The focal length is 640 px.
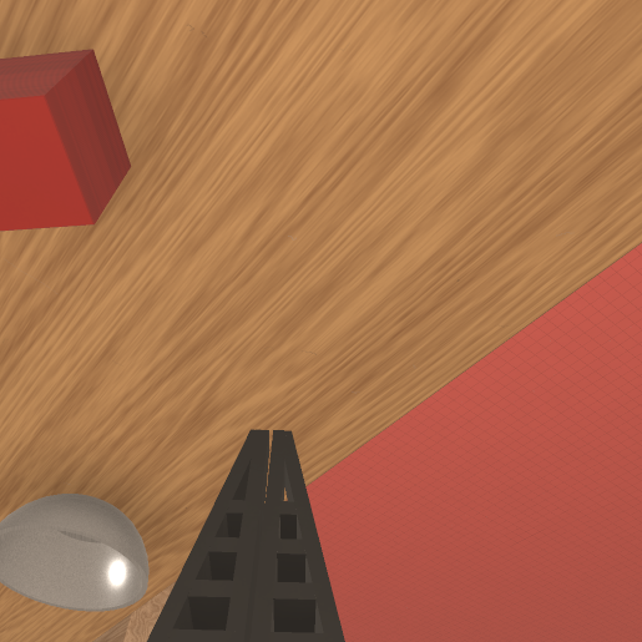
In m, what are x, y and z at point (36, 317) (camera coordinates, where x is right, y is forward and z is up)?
(-0.121, 0.272, 0.002)

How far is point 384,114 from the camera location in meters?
0.207

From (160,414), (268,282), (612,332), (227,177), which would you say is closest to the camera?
(227,177)

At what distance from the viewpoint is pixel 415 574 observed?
214.2 cm

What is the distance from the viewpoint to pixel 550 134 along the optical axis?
20.8 cm

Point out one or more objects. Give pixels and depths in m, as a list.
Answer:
- cube (40,142): 0.177 m
- bowl (69,556): 0.376 m

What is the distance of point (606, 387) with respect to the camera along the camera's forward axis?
154.1 centimetres

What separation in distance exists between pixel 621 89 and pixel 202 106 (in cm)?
13.1

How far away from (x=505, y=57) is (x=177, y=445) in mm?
230

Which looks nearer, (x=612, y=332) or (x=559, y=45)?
(x=559, y=45)

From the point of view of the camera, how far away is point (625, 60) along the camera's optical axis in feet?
0.630

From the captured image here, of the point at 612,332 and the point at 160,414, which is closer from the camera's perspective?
the point at 160,414

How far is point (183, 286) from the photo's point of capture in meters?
0.256

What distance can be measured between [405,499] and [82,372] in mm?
1701

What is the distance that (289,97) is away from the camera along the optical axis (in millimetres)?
205

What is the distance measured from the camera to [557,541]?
196.9 centimetres

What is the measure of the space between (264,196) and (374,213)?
0.040m

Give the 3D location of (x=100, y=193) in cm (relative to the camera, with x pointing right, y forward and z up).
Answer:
(-6.9, 19.8, 4.0)
